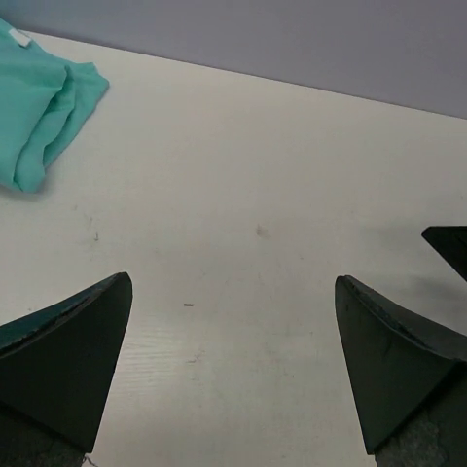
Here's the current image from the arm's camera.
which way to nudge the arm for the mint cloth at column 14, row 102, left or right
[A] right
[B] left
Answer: B
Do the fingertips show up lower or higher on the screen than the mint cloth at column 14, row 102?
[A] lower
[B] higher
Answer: A
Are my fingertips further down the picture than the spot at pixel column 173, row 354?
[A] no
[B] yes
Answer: A
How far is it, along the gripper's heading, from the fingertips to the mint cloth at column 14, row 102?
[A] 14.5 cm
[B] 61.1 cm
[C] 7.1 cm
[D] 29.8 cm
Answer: D
